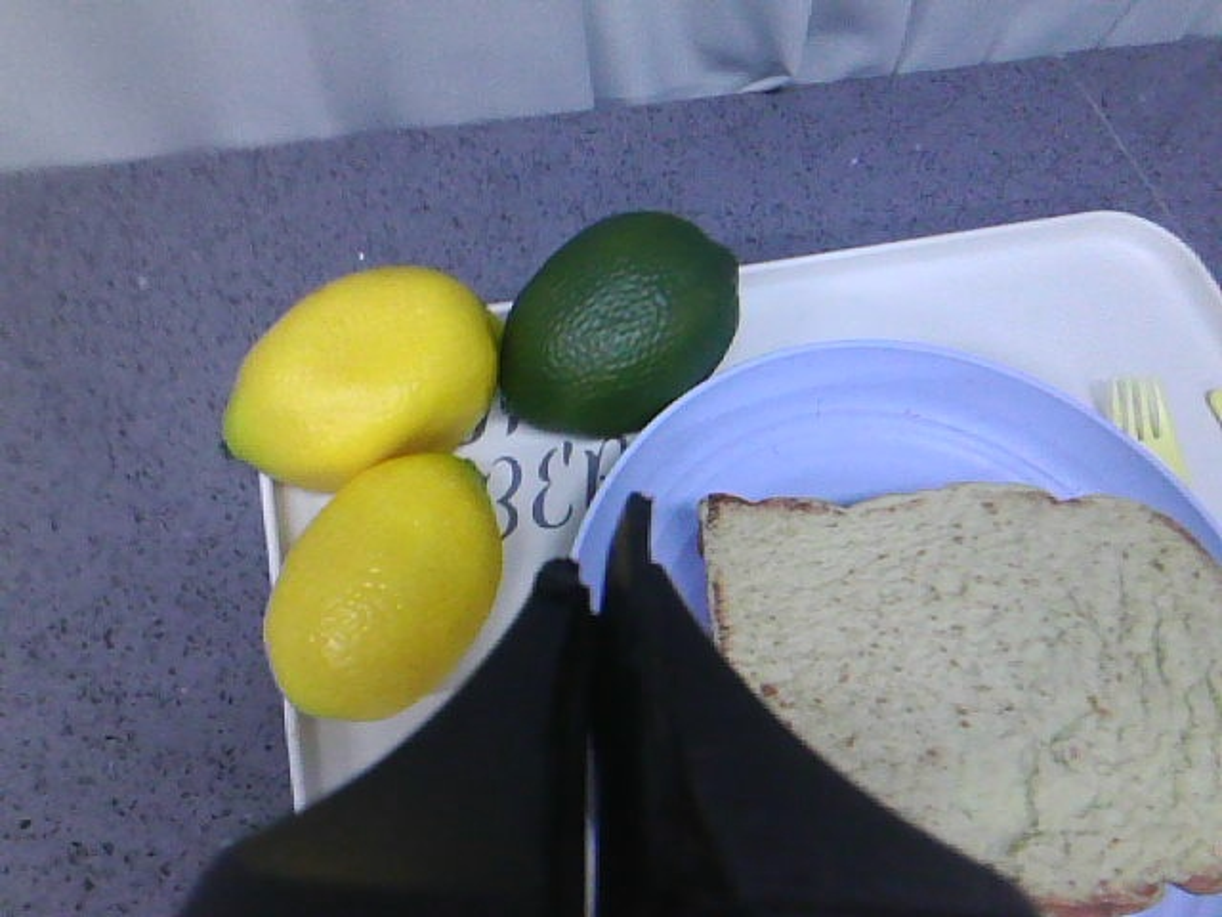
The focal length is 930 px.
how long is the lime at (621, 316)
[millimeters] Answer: 86 millimeters
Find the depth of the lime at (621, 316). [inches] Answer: 11.3 inches
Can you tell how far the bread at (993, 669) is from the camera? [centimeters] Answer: 24.6 centimeters
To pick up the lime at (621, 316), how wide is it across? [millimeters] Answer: 61 millimeters
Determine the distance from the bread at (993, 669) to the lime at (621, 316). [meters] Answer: 0.142 meters
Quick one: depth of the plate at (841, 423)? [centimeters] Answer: 33.3 centimeters
